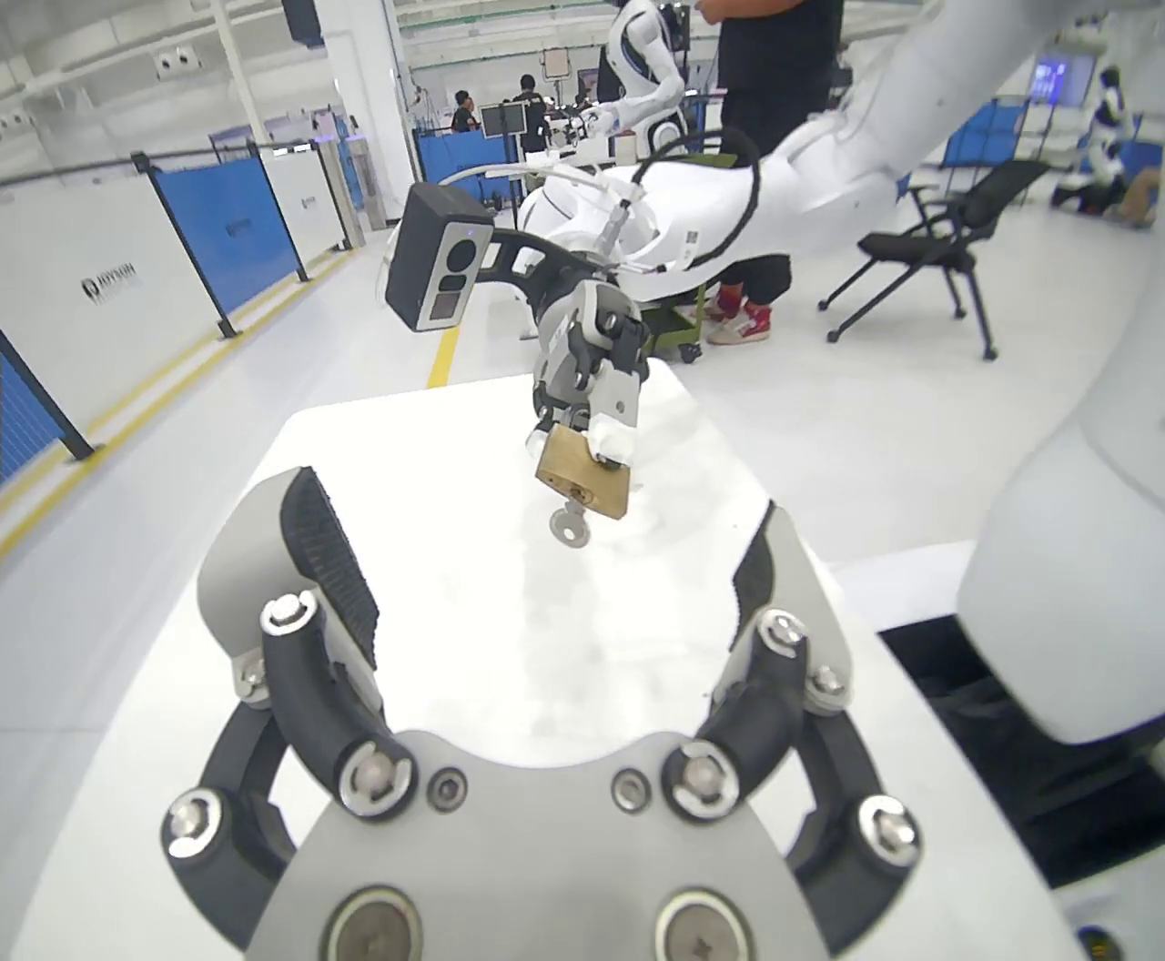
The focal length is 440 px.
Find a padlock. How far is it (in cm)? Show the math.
Location: (584, 473)
Opposite edges: (544, 449), (628, 495)
Apparent span = sqrt((628 - 544)^2 + (495 - 449)^2) = 96 px
True span: about 4.5 cm
Depth = focal length * true span / apparent span = 440 * 4.5 / 96 = 20.6 cm
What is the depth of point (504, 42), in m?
4.153
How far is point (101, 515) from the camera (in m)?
1.503
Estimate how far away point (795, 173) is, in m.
0.407
